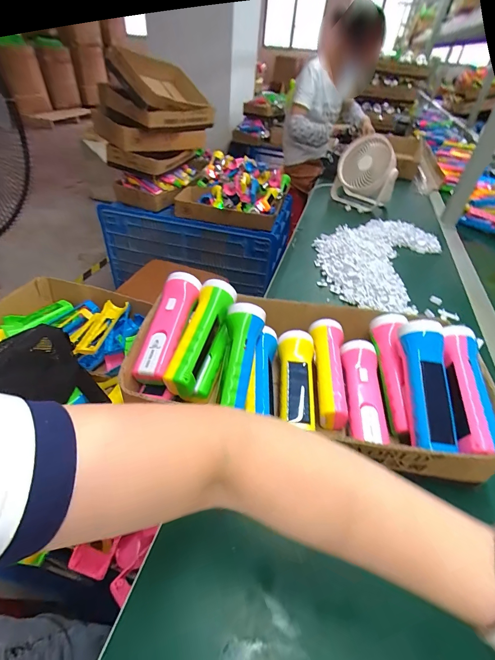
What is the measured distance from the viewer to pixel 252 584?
0.29 metres

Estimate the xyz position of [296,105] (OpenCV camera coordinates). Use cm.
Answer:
(18.4, -84.2, 119.3)

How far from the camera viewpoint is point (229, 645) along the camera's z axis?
0.849 feet

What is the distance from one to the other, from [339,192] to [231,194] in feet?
1.36

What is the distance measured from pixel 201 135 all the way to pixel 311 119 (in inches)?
18.73

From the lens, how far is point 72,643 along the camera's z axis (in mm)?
355

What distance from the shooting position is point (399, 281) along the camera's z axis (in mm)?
645

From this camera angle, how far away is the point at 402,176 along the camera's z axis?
113.4 cm

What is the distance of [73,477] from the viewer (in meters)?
0.16

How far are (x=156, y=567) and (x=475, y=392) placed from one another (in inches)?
14.69

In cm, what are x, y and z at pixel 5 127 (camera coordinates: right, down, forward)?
(-50.2, -42.1, 66.0)

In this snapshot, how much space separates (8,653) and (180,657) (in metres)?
0.19

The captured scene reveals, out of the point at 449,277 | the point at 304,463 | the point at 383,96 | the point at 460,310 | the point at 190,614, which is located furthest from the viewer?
the point at 383,96

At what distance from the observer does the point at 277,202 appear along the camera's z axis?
1240 millimetres

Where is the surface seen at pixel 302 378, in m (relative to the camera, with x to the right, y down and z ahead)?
(0.072, 0.065, 0.420)

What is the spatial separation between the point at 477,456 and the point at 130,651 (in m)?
0.34

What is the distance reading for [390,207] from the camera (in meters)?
1.24

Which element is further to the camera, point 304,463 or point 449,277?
point 449,277

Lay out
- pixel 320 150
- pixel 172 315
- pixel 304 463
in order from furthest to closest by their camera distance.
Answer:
pixel 320 150 → pixel 172 315 → pixel 304 463

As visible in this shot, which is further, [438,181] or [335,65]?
[335,65]

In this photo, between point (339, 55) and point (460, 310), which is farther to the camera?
point (339, 55)

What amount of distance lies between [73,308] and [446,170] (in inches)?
51.25

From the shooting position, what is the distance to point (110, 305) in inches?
29.18
